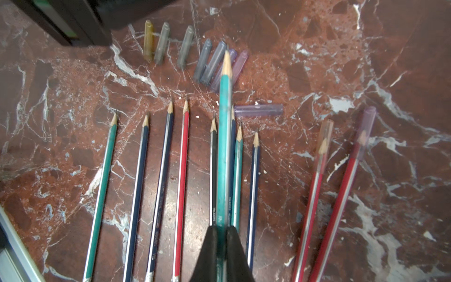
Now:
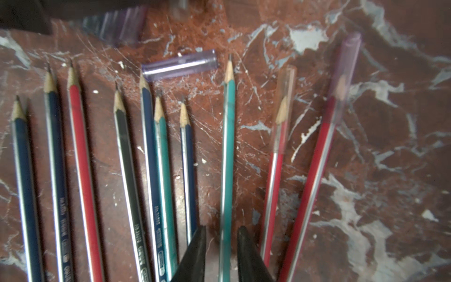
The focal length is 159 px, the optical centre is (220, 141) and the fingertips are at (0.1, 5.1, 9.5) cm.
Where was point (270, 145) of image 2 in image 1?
[313, 168]
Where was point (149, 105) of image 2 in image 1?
[234, 130]
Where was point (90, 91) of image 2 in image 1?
[194, 116]
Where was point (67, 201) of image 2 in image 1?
[165, 184]
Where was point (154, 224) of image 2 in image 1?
[227, 209]
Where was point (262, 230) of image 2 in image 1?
[303, 228]
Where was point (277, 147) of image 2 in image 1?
[319, 170]
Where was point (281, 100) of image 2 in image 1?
[322, 140]
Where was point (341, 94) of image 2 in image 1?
[363, 142]
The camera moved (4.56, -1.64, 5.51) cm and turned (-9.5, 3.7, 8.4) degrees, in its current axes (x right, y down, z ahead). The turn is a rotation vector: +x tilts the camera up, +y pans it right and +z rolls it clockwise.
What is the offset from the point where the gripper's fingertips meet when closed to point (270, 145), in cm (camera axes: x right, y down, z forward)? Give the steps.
In image 1: (313, 168)
Lens distortion: small
Corrected for the turn = (313, 168) rotated by (9.5, -3.7, -8.4) degrees = (300, 128)
Disparity in x = 300 - 270 = 30 px
Pixels from centre = 300 - 220 = 80 px
Depth = (focal length * move right - pixels from centre * move ahead) / disparity = (159 * 4.56 - 80 * 5.51) / 30 = (725.04 - 440.8) / 30 = 284.24 / 30 = 9.5 cm
Right of the camera = (x - centre x) * depth / focal length = (270 - 220) * 9.5 / 159 = 3.0 cm
Down from the camera = (y - centre y) * depth / focal length = (145 - 141) * 9.5 / 159 = 0.2 cm
From the fingertips = (right, down, depth) - fingertips = (3.0, 0.2, 9.5) - (0.1, 5.1, 9.5) = (2.9, -4.9, 0.0) cm
Between the fingers? no
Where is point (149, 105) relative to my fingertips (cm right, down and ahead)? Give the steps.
In image 1: (234, 130)
Lens distortion: small
Corrected for the turn = (234, 130) rotated by (9.5, -3.7, -8.4) degrees = (220, 102)
Disparity in x = 220 - 149 = 71 px
Pixels from centre = 220 - 220 = 0 px
Depth = (focal length * move right - pixels from centre * move ahead) / disparity = (159 * 4.56 - 0 * 5.51) / 71 = (725.04 - 0) / 71 = 725.04 / 71 = 10.2 cm
Right of the camera = (x - centre x) * depth / focal length = (149 - 220) * 10.2 / 159 = -4.6 cm
Down from the camera = (y - centre y) * depth / focal length = (105 - 141) * 10.2 / 159 = -2.3 cm
From the fingertips = (right, down, depth) - fingertips = (-4.6, -2.3, 10.2) - (0.1, 5.1, 9.5) = (-4.7, -7.4, 0.7) cm
Between the fingers? no
